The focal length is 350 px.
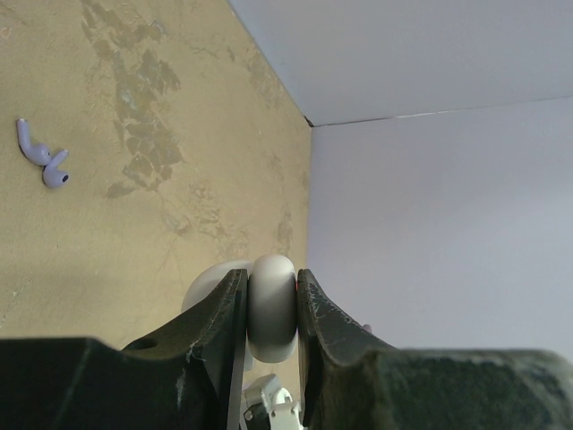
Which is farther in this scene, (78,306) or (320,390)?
(78,306)

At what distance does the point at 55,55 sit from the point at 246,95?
0.328 meters

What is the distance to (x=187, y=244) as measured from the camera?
412mm

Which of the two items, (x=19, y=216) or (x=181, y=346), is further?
(x=19, y=216)

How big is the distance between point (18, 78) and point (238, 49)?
362mm

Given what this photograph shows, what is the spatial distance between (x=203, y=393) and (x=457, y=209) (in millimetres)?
816

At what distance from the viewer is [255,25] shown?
590 millimetres

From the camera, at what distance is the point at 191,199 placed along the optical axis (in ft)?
1.378

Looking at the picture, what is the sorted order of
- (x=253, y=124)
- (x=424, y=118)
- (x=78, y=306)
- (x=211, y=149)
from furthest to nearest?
(x=424, y=118)
(x=253, y=124)
(x=211, y=149)
(x=78, y=306)

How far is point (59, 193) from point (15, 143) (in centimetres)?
4.4

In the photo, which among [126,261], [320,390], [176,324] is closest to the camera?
[320,390]

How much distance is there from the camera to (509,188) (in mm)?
756

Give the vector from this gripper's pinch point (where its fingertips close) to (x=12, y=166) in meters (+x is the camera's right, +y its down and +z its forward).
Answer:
(-0.182, -0.060, 0.086)

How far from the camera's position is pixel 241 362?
0.378 feet

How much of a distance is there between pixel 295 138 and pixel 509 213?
49.5 centimetres

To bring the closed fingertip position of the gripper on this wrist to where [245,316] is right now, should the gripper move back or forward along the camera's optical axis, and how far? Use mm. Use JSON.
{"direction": "back", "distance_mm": 24}

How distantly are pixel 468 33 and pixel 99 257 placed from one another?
66.2 cm

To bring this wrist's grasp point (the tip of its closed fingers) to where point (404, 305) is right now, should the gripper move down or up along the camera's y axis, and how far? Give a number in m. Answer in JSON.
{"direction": "down", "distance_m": 0.167}

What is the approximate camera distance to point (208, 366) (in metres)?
0.066

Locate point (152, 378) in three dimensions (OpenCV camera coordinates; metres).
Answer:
(-0.018, 0.021, 0.045)

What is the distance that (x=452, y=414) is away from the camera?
3.0cm

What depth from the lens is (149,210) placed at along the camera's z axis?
0.356 meters

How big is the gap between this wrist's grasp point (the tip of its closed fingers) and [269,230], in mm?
490

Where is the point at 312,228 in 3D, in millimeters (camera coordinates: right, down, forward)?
(53, 27, 877)

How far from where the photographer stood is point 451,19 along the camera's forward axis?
0.567 metres

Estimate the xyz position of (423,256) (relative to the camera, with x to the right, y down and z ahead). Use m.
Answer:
(0.296, 0.087, 0.780)

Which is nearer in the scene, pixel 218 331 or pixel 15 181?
pixel 218 331
